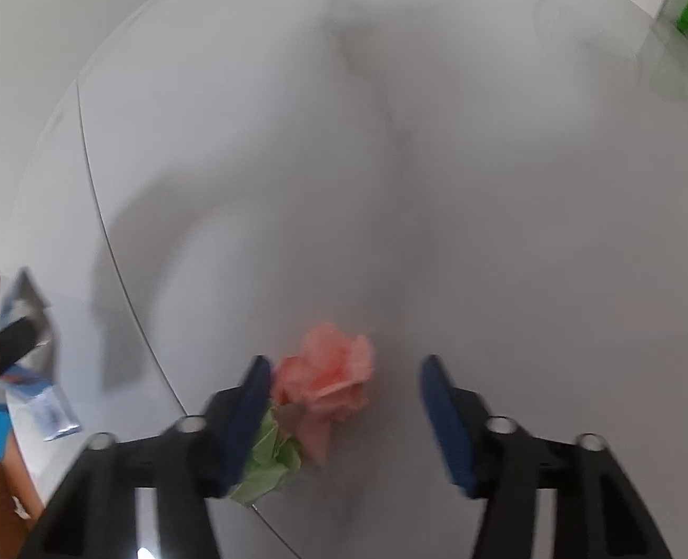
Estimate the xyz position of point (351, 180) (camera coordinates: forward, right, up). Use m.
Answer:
(0.153, 0.004, 0.048)

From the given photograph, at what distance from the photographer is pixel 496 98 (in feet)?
0.504

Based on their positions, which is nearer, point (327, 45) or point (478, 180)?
point (478, 180)

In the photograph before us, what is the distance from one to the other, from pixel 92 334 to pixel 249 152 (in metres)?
0.151

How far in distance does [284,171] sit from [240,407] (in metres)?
0.121

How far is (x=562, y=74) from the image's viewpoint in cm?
15.2

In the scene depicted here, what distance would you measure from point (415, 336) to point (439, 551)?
4.10 inches

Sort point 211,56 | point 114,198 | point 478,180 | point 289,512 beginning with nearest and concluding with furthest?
point 289,512 → point 478,180 → point 114,198 → point 211,56

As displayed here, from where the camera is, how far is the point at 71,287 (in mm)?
172

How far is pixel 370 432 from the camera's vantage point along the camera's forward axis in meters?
0.124

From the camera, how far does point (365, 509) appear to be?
0.377ft

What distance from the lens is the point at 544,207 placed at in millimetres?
135

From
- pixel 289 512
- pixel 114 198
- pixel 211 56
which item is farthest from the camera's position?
pixel 211 56

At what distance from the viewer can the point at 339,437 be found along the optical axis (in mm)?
125

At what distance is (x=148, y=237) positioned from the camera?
167 mm

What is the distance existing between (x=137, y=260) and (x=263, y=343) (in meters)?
0.098

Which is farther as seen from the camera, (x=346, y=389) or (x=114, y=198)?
(x=114, y=198)

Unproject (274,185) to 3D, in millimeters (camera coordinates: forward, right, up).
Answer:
(160, -35, 48)

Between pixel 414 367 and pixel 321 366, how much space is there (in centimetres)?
3.8

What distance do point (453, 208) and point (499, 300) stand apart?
1.83 inches

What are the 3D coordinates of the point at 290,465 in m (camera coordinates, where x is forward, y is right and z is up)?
(0.121, -0.023, -0.079)

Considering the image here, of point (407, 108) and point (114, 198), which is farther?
point (114, 198)

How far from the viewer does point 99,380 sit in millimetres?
150
